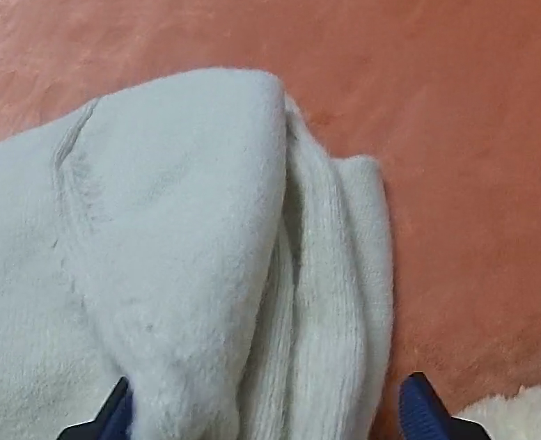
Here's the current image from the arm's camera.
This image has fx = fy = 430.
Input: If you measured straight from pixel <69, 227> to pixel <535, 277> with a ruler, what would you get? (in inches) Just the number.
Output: 7.9
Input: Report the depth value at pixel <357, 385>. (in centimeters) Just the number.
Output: 12.2
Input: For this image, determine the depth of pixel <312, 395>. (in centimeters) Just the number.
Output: 11.8
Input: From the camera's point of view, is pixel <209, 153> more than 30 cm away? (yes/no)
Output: No
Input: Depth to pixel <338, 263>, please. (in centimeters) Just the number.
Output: 14.8
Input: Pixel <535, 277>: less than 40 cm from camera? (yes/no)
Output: Yes
